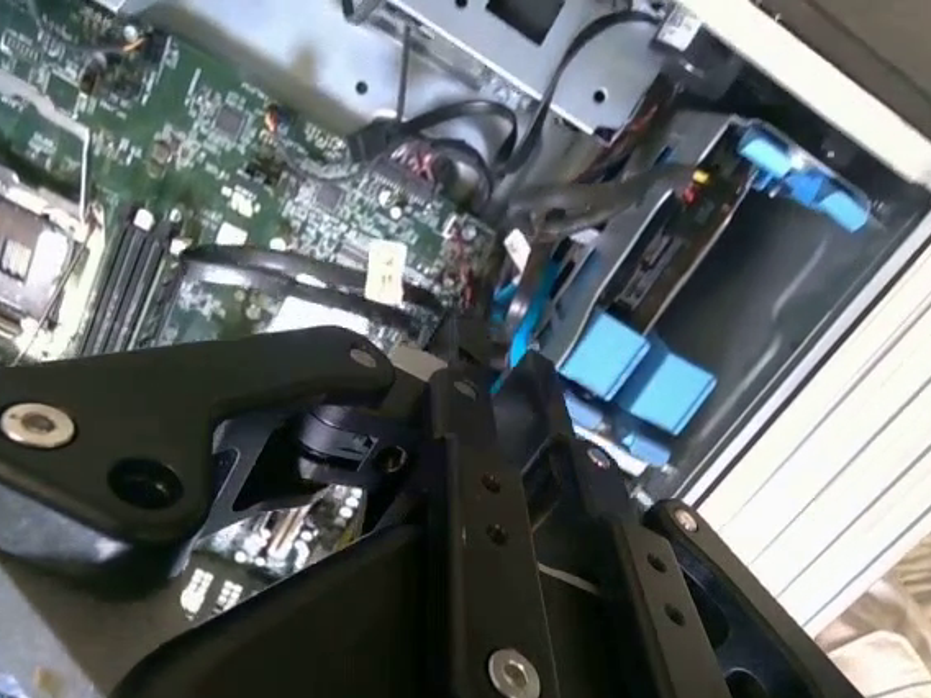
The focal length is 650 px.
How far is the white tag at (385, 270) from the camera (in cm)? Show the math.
Physical span ≈ 2.2 cm
Endpoints: (382, 302), (389, 242)
Span in pixels = √((389 - 382)² + (302 - 242)²) = 60 px
Distance from the camera = focal length × physical span / span in pixels = 650 × 2.2 / 60 = 23.8 cm
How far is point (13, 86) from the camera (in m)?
0.31
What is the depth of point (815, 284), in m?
0.24
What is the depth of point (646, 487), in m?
0.27
